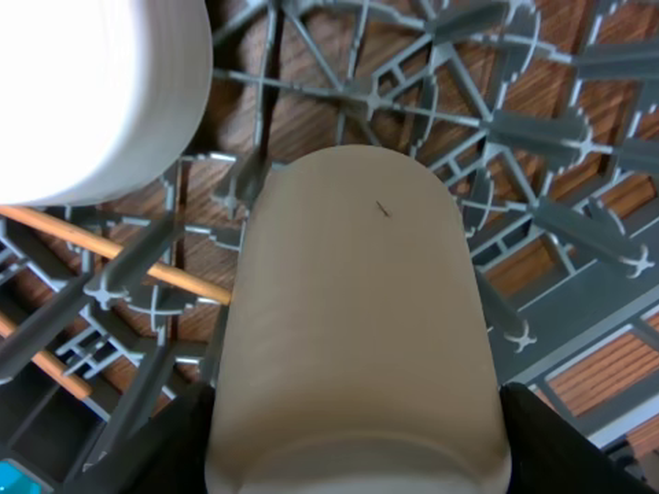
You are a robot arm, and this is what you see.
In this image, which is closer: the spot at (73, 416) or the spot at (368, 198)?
The spot at (368, 198).

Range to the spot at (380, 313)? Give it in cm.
8.4 cm.

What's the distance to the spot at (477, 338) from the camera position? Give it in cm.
9.1 cm.

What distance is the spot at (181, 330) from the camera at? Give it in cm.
24.9 cm.

